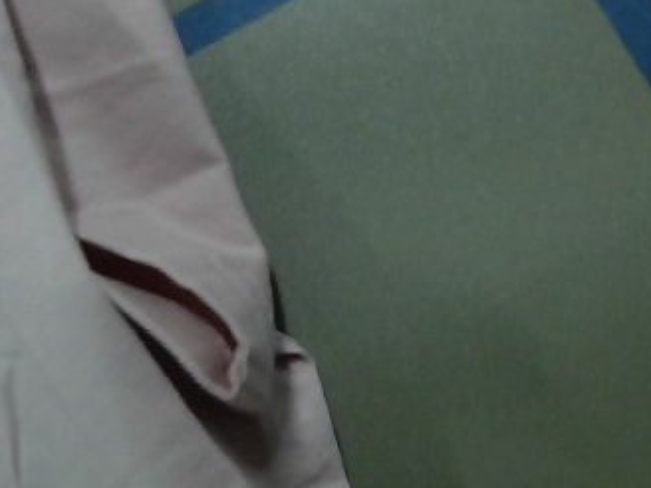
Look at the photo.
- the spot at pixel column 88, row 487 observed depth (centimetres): 17.9
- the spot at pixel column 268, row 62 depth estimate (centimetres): 19.4
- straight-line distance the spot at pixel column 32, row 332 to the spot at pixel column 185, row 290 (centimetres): 3.3
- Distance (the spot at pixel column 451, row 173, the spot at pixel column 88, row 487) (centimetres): 9.5
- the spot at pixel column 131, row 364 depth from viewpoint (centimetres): 18.0
